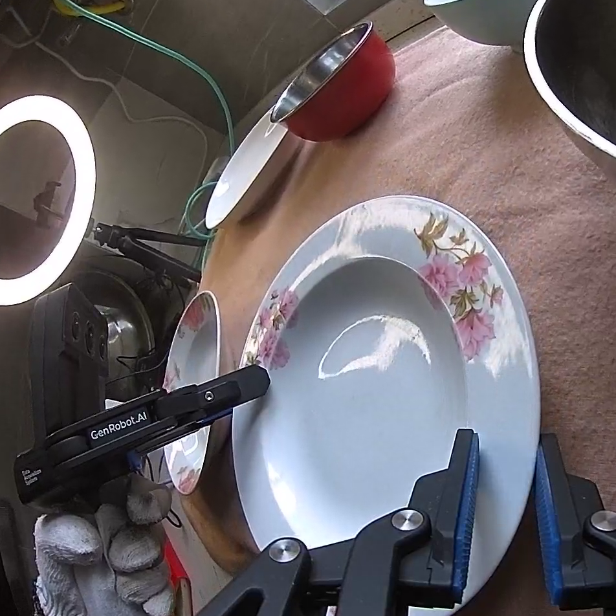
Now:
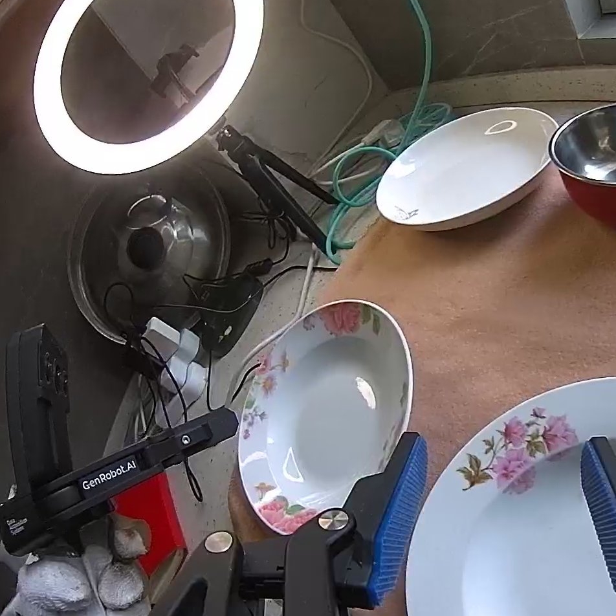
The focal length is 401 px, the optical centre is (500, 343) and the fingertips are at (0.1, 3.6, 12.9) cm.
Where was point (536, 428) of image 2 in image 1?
[275, 306]
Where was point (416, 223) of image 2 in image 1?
[224, 219]
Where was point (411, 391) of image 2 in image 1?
[221, 338]
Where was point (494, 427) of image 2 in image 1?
[255, 322]
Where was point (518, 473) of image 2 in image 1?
[273, 349]
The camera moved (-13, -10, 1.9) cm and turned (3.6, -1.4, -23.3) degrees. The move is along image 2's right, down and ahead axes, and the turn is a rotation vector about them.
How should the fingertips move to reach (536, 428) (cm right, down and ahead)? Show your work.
In image 1: (275, 306)
Lens distortion: too large to triangulate
Depth by eye ≈ 19.9 cm
Right of the camera = (x - centre x) * depth / focal length = (536 - 500) * 19.9 / 401 = 1.8 cm
Down from the camera = (y - centre y) * depth / focal length = (428 - 343) * 19.9 / 401 = 4.2 cm
From the fingertips = (right, down, depth) - fingertips = (1.8, 4.2, 19.9) - (0.1, 3.6, 12.9) = (1.7, 0.6, 7.0) cm
Would closing now pinch that exact spot? no
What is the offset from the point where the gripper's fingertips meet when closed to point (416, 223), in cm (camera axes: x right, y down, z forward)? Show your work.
In image 1: (224, 219)
Lens distortion: too large to triangulate
Depth by eye ≈ 30.0 cm
Right of the camera ≈ -6.6 cm
Down from the camera ≈ -9.5 cm
From the fingertips = (right, down, depth) - fingertips = (-6.6, -9.5, 30.0) - (0.1, 3.6, 12.9) = (-6.7, -13.1, 17.1) cm
Would closing now pinch that exact spot? no
